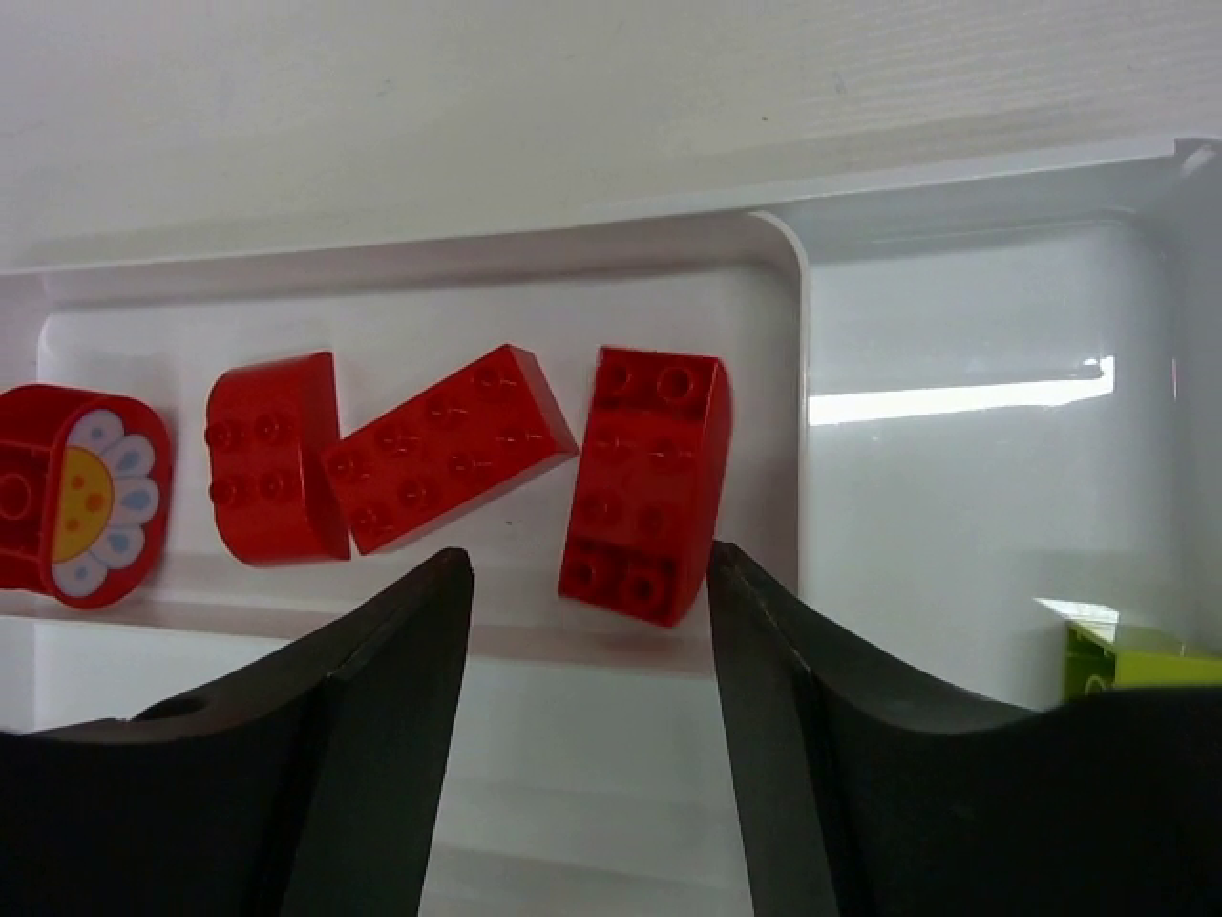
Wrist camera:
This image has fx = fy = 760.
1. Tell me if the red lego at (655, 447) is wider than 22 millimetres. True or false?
True
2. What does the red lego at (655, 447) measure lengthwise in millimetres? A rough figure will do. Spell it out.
Sixty-three millimetres
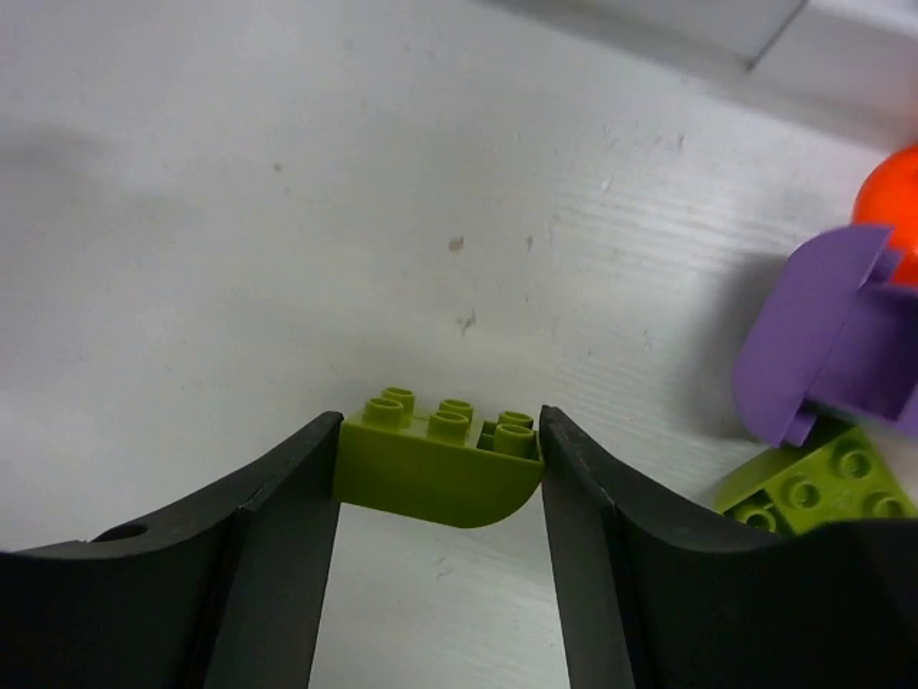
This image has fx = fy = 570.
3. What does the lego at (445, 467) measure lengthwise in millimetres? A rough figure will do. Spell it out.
Forty-six millimetres
